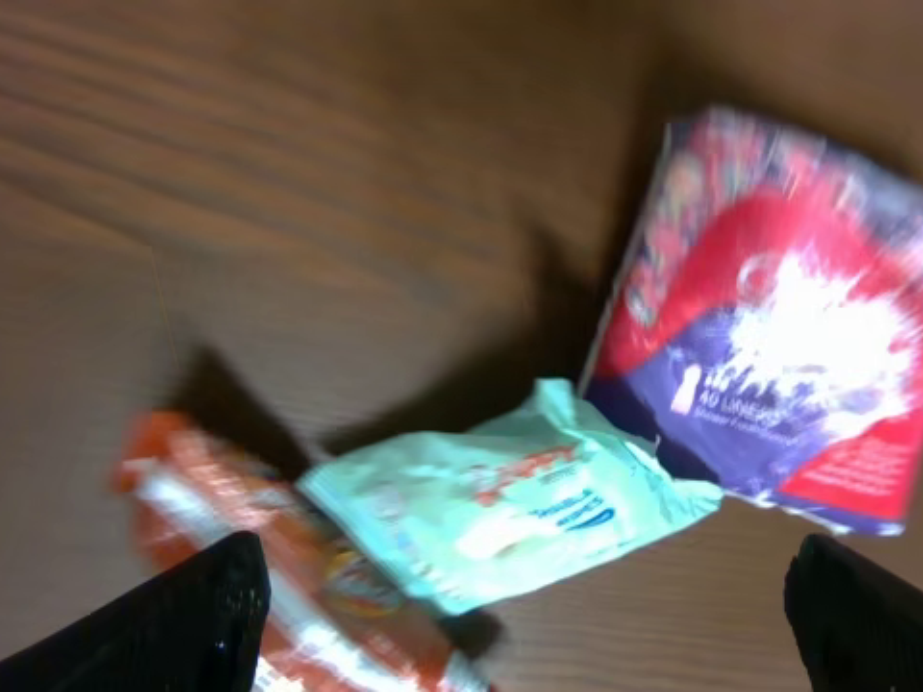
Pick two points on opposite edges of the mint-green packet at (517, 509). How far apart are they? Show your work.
Actual size ≈ 6.1 cm
Opposite edges: (485, 424), (545, 582)
Apparent size = √((545 − 485)² + (582 − 424)²) = 169 px
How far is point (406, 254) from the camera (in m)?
0.24
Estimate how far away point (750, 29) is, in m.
0.25
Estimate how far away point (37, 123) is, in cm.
20.6
